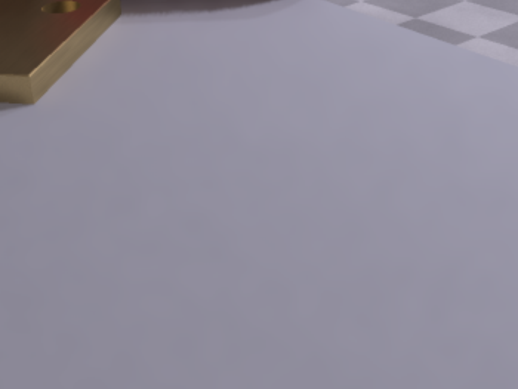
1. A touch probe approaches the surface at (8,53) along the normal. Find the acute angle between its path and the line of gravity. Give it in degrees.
0
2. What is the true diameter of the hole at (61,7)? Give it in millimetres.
17
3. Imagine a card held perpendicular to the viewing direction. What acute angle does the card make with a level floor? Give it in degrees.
59
